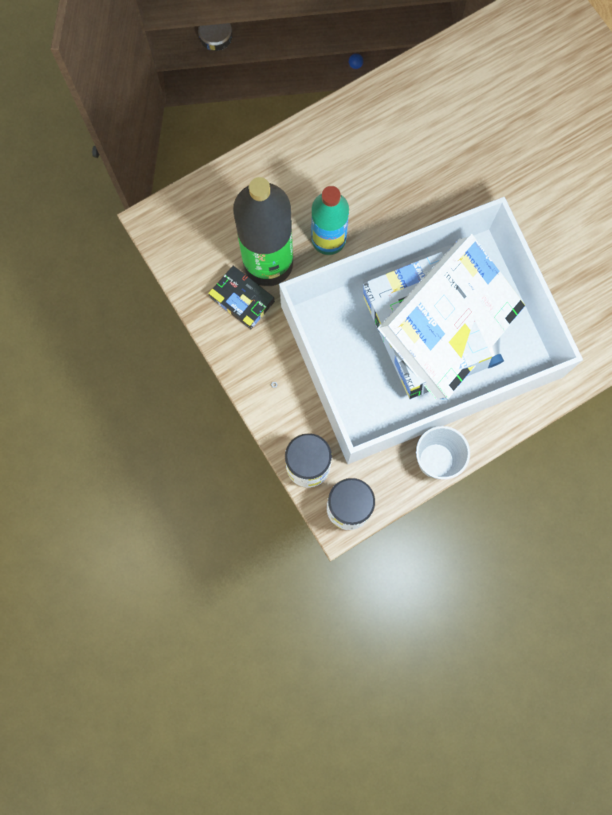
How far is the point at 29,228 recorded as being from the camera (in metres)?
2.551

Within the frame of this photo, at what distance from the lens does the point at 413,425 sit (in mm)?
1497

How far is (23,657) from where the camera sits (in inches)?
91.58

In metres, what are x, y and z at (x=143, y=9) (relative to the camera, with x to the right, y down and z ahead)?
(-0.388, -0.949, 2.274)

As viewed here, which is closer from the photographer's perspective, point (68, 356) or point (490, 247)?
point (490, 247)

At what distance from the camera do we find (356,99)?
1.742 m

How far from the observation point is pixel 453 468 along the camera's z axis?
1.576 meters

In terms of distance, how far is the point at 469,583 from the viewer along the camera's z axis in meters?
2.359

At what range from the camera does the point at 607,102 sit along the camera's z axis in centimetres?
173.9

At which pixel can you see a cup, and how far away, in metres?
(442, 453), 1.605 metres

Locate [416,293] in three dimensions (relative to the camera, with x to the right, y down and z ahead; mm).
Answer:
(174, -180, 1505)

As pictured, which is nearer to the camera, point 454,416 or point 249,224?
point 249,224

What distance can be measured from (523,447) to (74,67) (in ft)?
4.570

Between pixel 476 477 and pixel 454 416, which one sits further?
pixel 476 477

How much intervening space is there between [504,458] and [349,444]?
103.0 cm

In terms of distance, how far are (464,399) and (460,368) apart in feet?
0.381

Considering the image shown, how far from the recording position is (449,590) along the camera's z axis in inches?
92.74

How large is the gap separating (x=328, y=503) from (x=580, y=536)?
3.675ft
